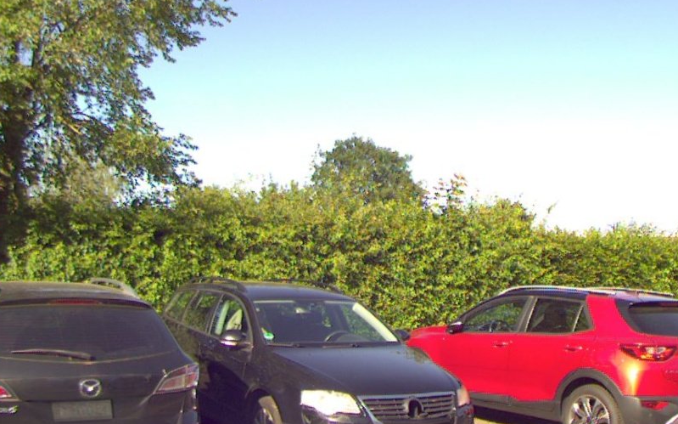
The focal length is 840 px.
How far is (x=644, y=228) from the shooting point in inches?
687

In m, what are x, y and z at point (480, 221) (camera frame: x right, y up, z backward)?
(2.51, -0.18, -14.89)

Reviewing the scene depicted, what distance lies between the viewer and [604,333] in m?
7.62

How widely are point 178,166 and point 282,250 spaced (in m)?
3.02

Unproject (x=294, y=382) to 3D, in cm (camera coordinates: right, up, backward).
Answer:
(-35, -127, -638)

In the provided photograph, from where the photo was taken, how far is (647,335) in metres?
7.48

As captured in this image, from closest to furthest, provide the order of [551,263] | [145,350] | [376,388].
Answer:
[145,350], [376,388], [551,263]

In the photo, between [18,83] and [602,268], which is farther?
[602,268]

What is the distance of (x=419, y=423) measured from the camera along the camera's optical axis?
20.5ft

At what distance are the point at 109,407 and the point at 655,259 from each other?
14744 mm

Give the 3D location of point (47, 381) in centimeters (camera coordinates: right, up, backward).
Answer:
(-174, -98, -492)

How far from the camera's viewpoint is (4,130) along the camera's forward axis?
1203 centimetres

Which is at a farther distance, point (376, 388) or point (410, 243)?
point (410, 243)

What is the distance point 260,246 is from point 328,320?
12.8 feet

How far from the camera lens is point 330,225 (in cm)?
1305

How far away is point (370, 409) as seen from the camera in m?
6.20

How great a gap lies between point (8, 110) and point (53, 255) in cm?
187

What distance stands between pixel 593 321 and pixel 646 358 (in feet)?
1.98

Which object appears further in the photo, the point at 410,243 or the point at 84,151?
the point at 410,243

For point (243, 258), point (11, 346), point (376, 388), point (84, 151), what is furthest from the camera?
point (243, 258)

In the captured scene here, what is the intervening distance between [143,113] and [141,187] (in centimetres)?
136

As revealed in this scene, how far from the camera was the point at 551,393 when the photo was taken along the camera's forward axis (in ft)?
26.3

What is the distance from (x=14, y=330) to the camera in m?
5.00
